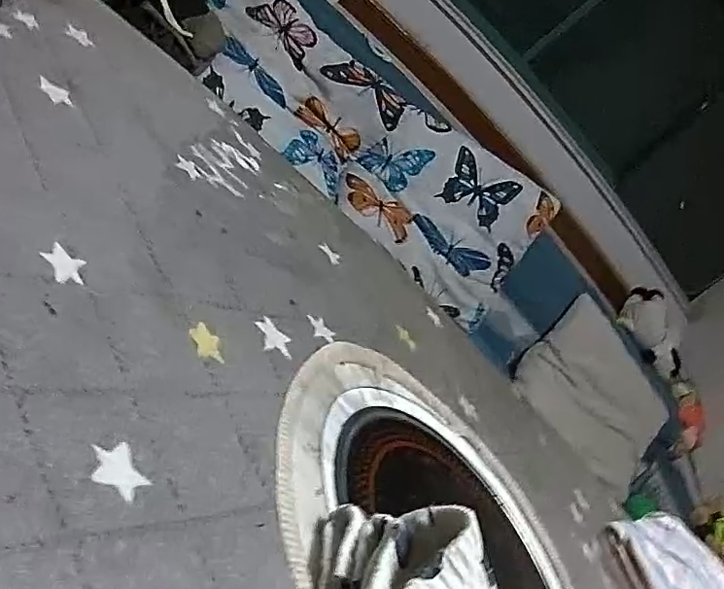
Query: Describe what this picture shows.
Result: A tilted view of a room shows a grey star-patterned surface with a round, pale-rimmed container and a crumpled cloth on it, with a butterfly-print cloth, a grey cushion and some toys beyond.
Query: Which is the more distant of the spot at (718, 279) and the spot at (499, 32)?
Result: the spot at (718, 279)
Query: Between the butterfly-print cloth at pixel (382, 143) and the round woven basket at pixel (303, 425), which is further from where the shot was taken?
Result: the butterfly-print cloth
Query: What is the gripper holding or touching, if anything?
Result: Can't tell; no gripper is clearly visible.
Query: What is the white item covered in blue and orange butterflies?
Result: It is a piece of cloth with a butterfly print.
